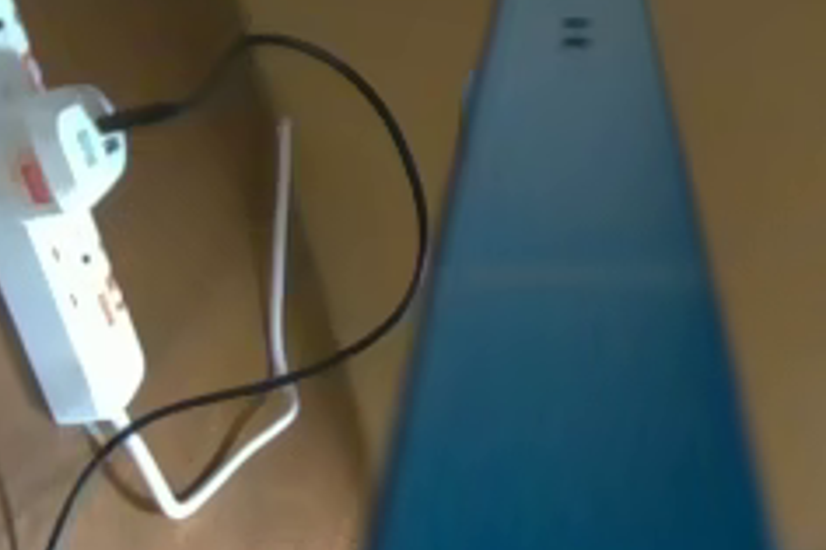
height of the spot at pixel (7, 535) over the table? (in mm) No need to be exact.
0 mm
